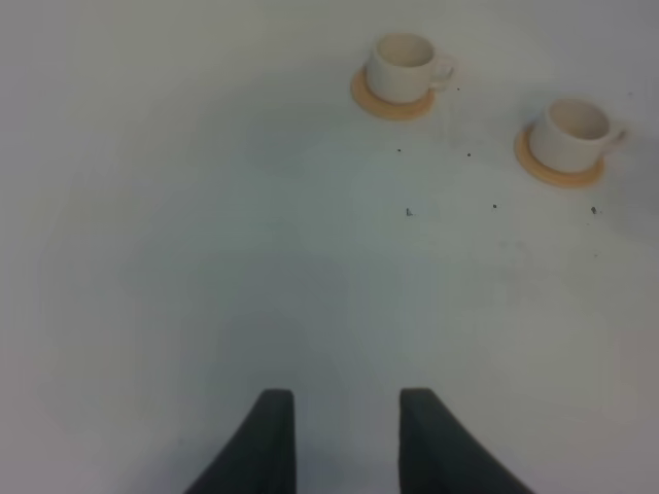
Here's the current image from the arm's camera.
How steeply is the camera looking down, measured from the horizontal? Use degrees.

52

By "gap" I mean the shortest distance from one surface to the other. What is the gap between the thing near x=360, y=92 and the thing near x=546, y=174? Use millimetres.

73

